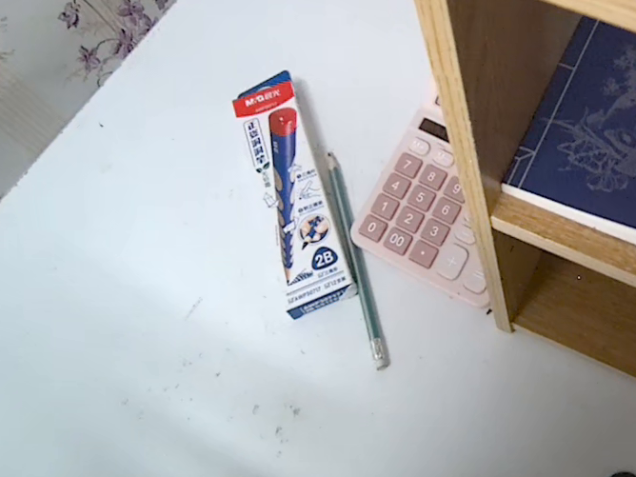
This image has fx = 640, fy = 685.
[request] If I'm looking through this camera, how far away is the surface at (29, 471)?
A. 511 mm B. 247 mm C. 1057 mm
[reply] A
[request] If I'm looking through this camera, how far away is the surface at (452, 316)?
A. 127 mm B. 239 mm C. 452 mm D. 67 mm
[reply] C
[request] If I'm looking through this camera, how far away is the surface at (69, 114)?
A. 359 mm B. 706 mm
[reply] B
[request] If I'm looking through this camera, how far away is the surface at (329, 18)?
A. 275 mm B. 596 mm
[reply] B
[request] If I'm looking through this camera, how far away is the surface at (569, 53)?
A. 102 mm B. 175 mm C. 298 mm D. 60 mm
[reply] C
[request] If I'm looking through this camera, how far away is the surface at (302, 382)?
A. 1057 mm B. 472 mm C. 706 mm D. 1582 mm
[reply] B
